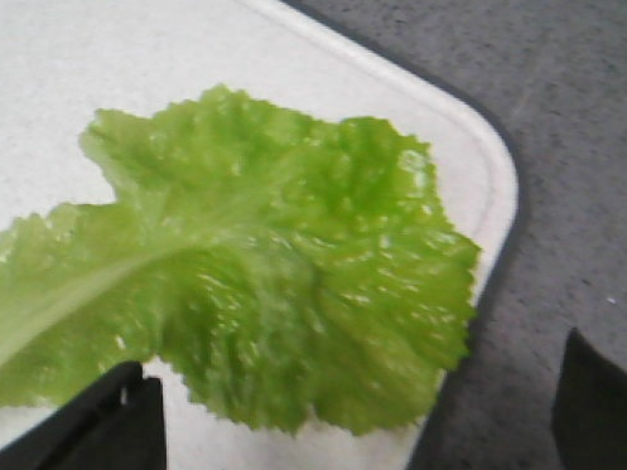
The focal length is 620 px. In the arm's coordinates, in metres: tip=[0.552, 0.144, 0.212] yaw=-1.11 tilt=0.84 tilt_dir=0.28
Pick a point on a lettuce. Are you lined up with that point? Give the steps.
Lettuce: pixel (276, 252)
Spot straight below the gripper: (310, 455)
Gap right in the picture ≈ -0.014 m
Gap up in the picture ≈ 0.053 m
Picture right, in the arm's axes = (cos(yaw), sin(yaw)) = (cos(-1.11), sin(-1.11)) = (0.445, -0.896)
Picture up, in the arm's axes = (-sin(yaw), cos(yaw)) = (0.896, 0.445)
Move = gap right · picture right + gap up · picture up = -0.014 · (0.445, -0.896) + 0.053 · (0.896, 0.445) = (0.041, 0.036) m
Target = tip + move = (0.552, 0.144) + (0.041, 0.036) = (0.593, 0.180) m
Distance to move = √(0.041² + 0.036²) = 0.055 m
Lined up (within 0.02 m)? 0.055 ≥ 0.02, so no
